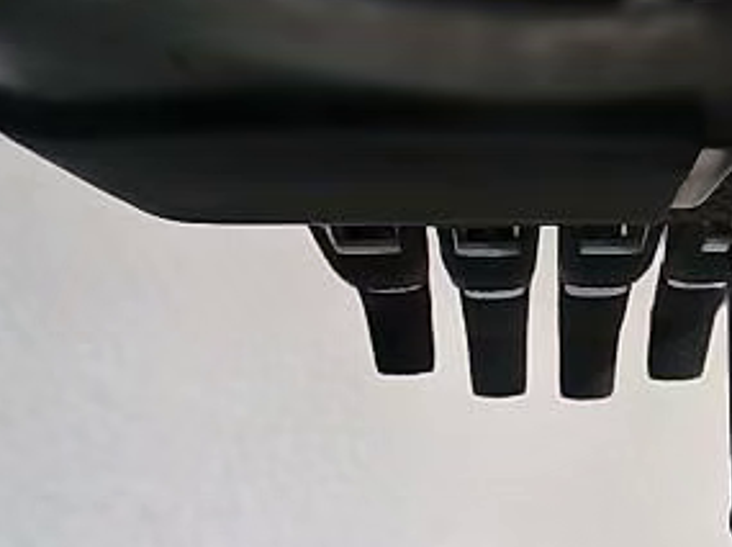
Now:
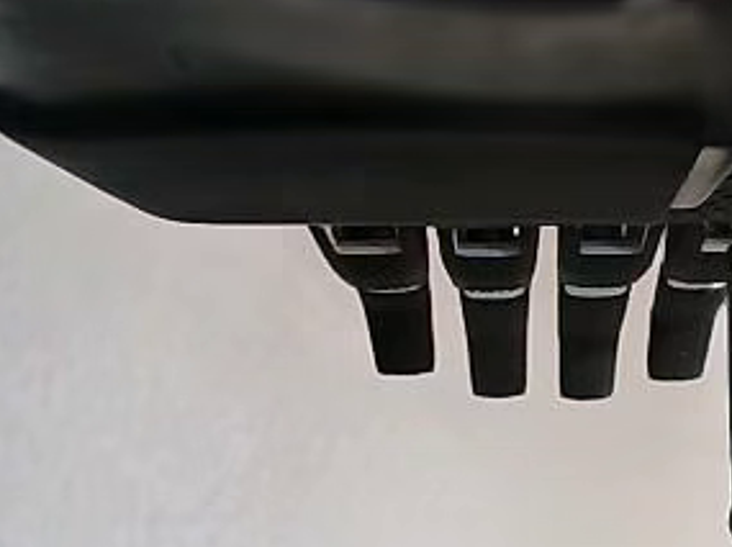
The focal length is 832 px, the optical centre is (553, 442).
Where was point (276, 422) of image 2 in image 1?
[333, 334]
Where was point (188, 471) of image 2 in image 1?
[264, 394]
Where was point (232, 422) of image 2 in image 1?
[293, 341]
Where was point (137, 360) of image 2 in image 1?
[191, 301]
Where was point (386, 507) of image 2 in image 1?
[456, 394]
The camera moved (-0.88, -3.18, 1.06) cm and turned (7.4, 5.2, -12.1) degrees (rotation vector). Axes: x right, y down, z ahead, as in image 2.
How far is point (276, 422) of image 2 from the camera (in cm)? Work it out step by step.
Match in image 1: (333, 334)
Lens distortion: small
Corrected for the turn = (333, 334) rotated by (-7.4, -5.2, 12.1) degrees = (271, 388)
Shift in y = 388 - 422 = -34 px
Pixels from centre = 388 - 442 = -54 px
Depth = (focal length * move down - pixels from centre * move ahead) / shift = (832 * (-3.18) - (-54) * 1.06) / (-34) = (-2645.76 - (-57.24)) / (-34) = -2588.52 / (-34) = 76.1 cm
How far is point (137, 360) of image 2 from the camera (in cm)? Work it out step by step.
Match in image 1: (191, 301)
Lens distortion: small
Corrected for the turn = (191, 301) rotated by (-7.4, -5.2, 12.1) degrees = (134, 323)
Shift in y = 323 - 360 = -37 px
Pixels from centre = 323 - 442 = -119 px
Depth = (focal length * move down - pixels from centre * move ahead) / shift = (832 * (-3.18) - (-119) * 1.06) / (-37) = (-2645.76 - (-126.14)) / (-37) = -2519.62 / (-37) = 68.1 cm
